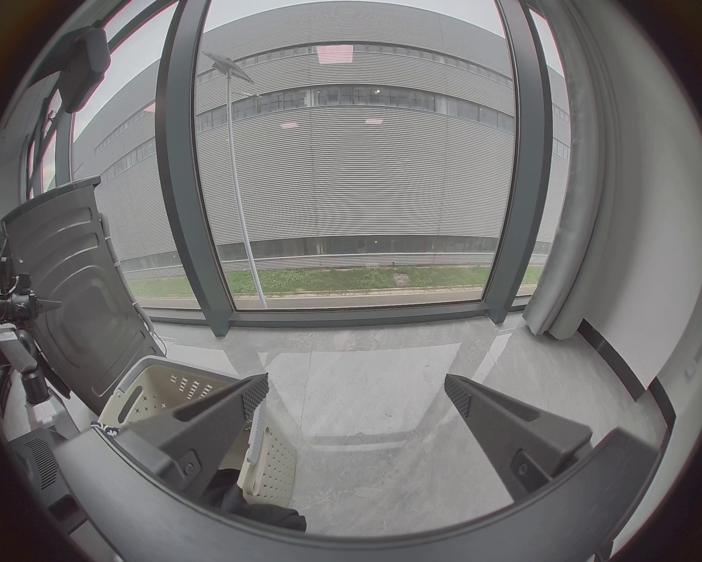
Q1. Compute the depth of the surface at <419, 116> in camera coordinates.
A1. 0.565 m.

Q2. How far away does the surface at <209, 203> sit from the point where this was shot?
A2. 0.688 m.

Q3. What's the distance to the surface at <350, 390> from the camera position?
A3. 0.630 m.

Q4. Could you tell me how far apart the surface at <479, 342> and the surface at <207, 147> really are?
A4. 1.501 m.

